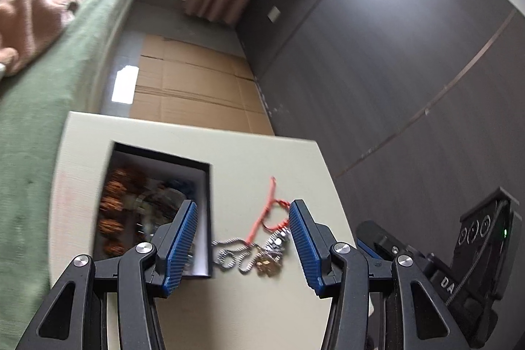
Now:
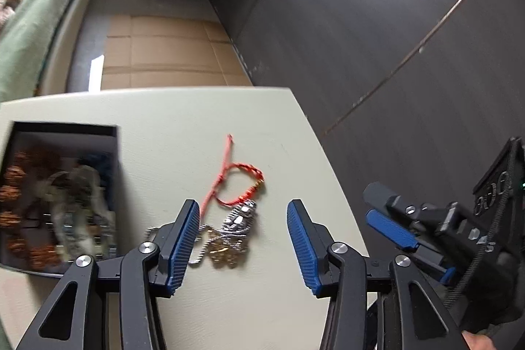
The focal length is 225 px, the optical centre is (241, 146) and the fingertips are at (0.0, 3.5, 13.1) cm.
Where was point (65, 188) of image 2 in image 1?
[156, 204]
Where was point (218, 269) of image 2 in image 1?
[262, 278]
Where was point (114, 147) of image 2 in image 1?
[204, 179]
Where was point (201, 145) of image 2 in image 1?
[252, 182]
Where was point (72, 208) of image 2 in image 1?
[159, 222]
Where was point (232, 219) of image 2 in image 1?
[273, 240]
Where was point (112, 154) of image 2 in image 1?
[195, 183]
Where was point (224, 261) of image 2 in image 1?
[266, 271]
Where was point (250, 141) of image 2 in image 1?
[284, 182]
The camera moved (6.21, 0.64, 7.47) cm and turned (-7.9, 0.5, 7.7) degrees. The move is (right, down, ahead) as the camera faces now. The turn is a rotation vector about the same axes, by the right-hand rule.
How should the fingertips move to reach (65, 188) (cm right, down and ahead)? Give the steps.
Match in image 1: (156, 204)
Lens distortion: too large to triangulate
Depth ~ 13.9 cm
Right of the camera ~ -14.4 cm
Down from the camera ~ 3.4 cm
From the fingertips = (right, down, depth) - fingertips = (-14.4, 3.4, 13.9) - (0.0, 3.5, 13.1) = (-14.4, -0.1, 0.8) cm
Would closing now pinch that exact spot? no
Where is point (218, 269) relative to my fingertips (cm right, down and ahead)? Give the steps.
Match in image 1: (262, 278)
Lens distortion: too large to triangulate
Depth ~ 18.7 cm
Right of the camera ~ -2.1 cm
Down from the camera ~ 11.5 cm
From the fingertips = (right, down, depth) - fingertips = (-2.1, 11.5, 18.7) - (0.0, 3.5, 13.1) = (-2.1, 8.0, 5.6) cm
Would closing now pinch that exact spot? no
